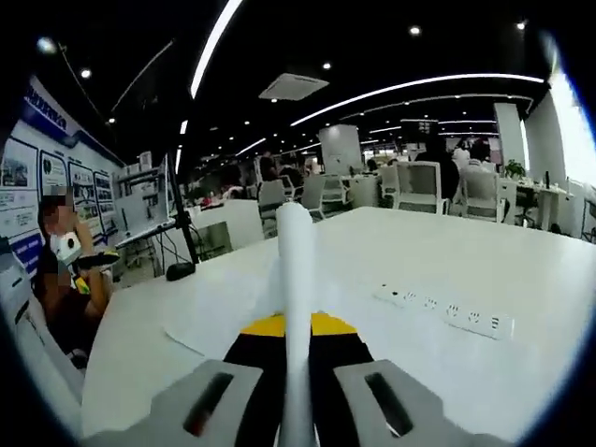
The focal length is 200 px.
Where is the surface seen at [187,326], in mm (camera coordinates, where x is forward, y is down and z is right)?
(288, 192, -206)

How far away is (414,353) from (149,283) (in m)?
0.678

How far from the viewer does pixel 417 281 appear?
320mm

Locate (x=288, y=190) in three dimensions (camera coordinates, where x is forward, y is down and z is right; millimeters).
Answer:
(4104, -698, -196)

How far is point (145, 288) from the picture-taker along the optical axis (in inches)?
17.15

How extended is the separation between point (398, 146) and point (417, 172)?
344.1 centimetres

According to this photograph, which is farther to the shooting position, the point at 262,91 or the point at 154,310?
the point at 262,91

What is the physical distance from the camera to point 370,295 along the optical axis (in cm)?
31.6

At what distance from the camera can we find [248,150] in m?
5.644

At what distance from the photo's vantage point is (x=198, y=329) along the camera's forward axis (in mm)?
281

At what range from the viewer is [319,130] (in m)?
5.364

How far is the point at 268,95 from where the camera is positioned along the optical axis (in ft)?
9.866

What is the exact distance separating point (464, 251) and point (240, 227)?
2056 mm

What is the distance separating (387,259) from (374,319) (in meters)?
0.205

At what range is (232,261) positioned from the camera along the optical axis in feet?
1.867

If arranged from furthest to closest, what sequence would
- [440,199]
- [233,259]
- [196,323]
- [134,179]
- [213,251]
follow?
1. [134,179]
2. [213,251]
3. [440,199]
4. [233,259]
5. [196,323]

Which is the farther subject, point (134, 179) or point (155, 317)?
point (134, 179)

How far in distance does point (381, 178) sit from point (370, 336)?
359.4 cm

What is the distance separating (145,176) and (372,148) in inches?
259.43

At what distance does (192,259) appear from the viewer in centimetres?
82.0

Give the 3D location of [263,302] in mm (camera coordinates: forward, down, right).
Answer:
(351, 151, -66)

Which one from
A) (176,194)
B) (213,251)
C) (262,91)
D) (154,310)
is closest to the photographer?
(154,310)
